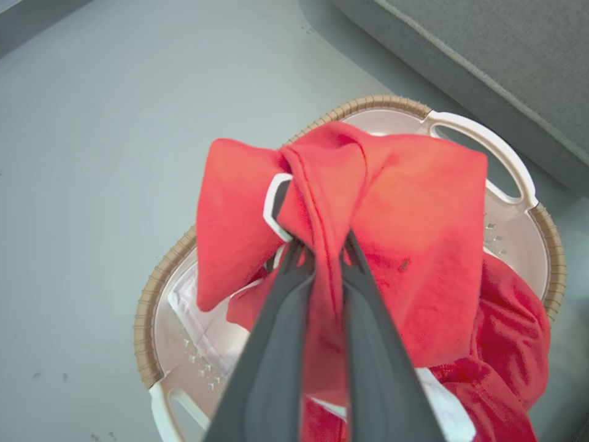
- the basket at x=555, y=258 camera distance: 20.9 cm.
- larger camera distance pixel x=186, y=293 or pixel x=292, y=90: Pixel x=292, y=90.
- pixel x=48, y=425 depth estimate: 27.9 cm.
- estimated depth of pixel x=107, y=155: 36.8 cm.
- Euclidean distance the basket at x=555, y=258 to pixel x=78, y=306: 43.6 cm.
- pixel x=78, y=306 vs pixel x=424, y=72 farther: Pixel x=424, y=72.
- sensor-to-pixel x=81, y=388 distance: 29.2 cm.
